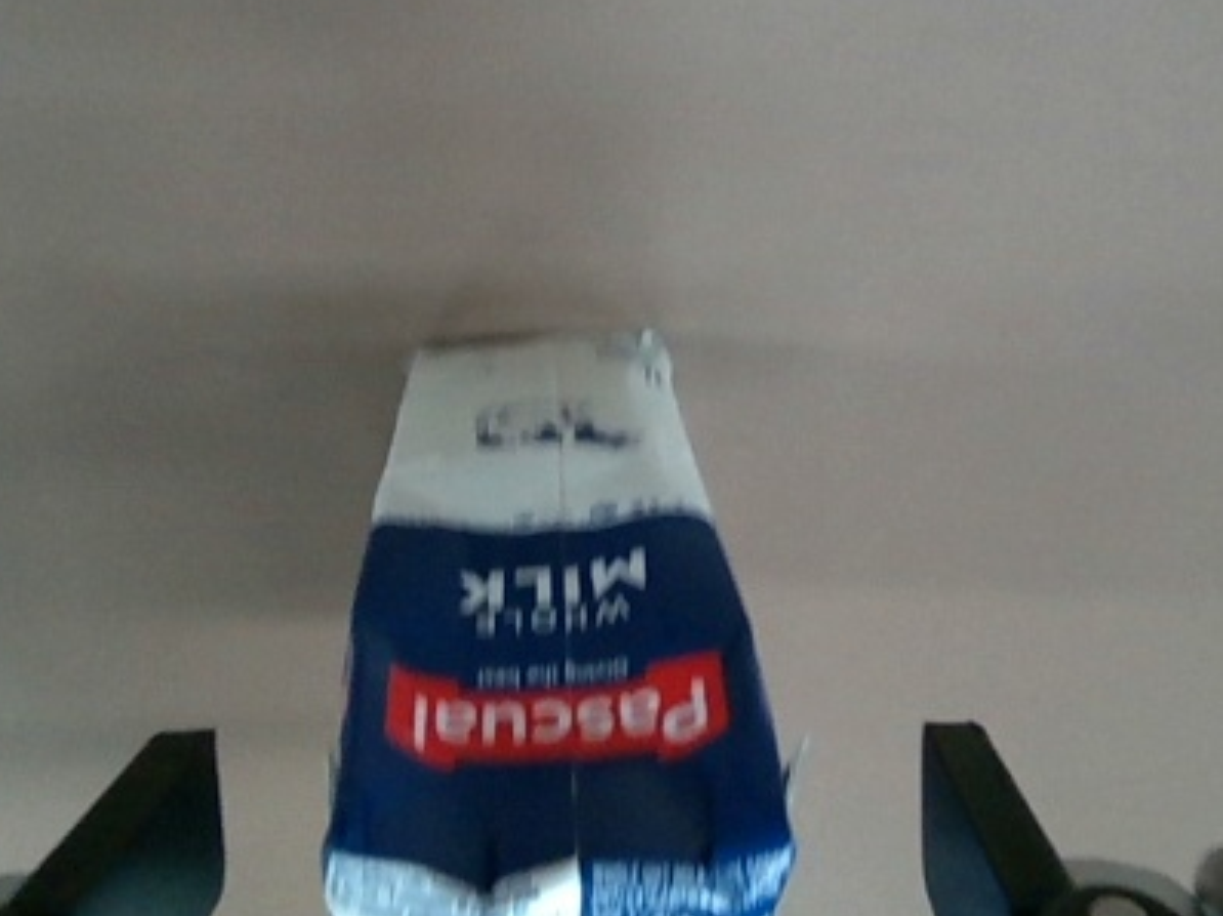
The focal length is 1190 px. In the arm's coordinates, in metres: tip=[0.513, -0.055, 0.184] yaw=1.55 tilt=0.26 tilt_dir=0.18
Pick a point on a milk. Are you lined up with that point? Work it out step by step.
Milk: at (551, 711)
Spot straight below the gripper: (567, 281)
Error right in the picture ≈ -0.004 m
Error up in the picture ≈ -0.012 m
Picture right, in the arm's axes = (cos(yaw), sin(yaw)) = (cos(1.55), sin(1.55)) = (0.021, 1.000)
Picture up, in the arm's axes = (-sin(yaw), cos(yaw)) = (-1.000, 0.021)
Move = error right · picture right + error up · picture up = -0.004 · (0.021, 1.000) + (-0.012) · (-1.000, 0.021) = (0.012, -0.004) m
Goal = tip + move = (0.513, -0.055) + (0.012, -0.004) = (0.525, -0.059) m
Distance to move = √(0.012² + (-0.004)²) = 0.013 m
Lined up (within 0.02 m)? 0.013 < 0.02, so yes
